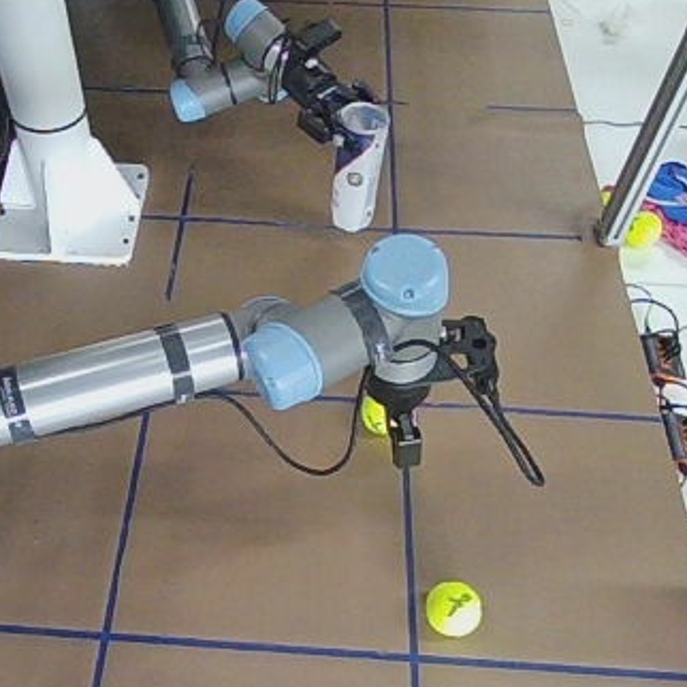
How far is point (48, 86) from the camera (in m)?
1.210
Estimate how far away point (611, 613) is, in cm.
104.0
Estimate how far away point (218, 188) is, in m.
1.529
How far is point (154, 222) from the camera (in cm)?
147.1
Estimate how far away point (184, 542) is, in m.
1.096
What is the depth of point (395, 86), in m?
1.726
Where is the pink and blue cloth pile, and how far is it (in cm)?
(677, 193), 164.9 cm
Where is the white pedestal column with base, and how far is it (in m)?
(62, 199), 1.372 m
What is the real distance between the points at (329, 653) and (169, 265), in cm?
73.8
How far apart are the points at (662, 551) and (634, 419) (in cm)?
22.5
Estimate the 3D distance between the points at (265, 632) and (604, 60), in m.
1.735
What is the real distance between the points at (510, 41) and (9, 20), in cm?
122.7
